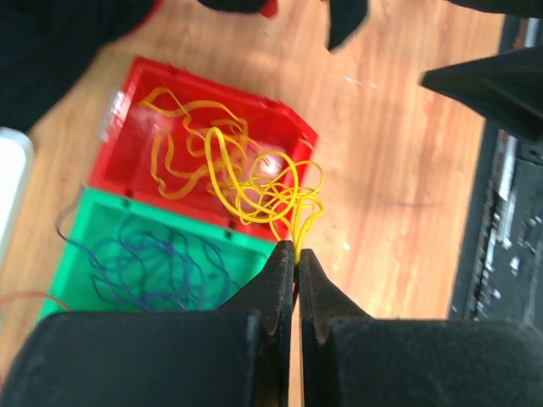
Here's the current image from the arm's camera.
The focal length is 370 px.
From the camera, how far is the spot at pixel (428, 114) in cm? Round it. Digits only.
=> 42
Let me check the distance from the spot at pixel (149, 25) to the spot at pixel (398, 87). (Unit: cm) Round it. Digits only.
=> 28
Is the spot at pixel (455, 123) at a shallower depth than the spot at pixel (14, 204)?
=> no
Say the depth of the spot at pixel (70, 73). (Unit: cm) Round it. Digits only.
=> 37
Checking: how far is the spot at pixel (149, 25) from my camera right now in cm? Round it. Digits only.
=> 40
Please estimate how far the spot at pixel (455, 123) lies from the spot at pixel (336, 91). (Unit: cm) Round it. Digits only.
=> 15
